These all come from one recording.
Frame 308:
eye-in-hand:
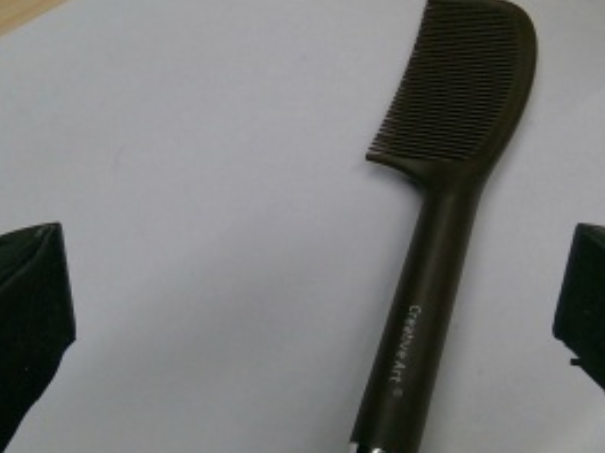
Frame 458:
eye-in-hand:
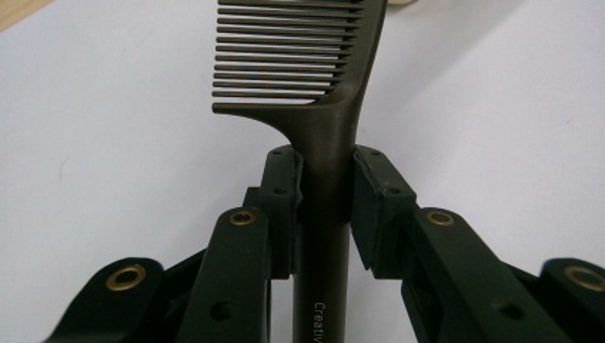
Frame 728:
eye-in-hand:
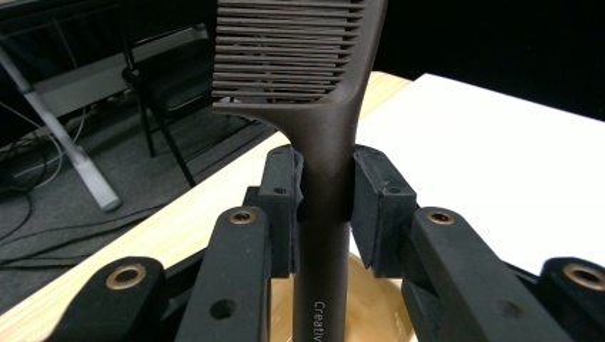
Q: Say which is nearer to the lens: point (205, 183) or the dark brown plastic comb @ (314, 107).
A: the dark brown plastic comb @ (314, 107)
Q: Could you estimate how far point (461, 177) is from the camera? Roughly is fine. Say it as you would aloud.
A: thirteen inches
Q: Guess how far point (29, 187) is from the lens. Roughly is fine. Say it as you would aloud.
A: fifty-two inches
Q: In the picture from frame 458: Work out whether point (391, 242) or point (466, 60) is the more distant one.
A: point (466, 60)
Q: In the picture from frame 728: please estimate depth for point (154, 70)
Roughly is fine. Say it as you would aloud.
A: forty-two inches
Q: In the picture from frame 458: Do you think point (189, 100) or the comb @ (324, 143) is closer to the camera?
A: the comb @ (324, 143)
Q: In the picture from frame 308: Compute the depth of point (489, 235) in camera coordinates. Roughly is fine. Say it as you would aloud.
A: seven inches
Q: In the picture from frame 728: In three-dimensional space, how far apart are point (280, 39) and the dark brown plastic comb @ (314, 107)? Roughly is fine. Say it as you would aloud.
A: one inch
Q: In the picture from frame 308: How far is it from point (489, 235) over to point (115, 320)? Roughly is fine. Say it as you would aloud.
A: six inches
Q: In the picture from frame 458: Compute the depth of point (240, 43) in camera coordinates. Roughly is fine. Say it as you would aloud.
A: four inches
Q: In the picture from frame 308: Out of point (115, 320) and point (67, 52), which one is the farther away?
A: point (67, 52)
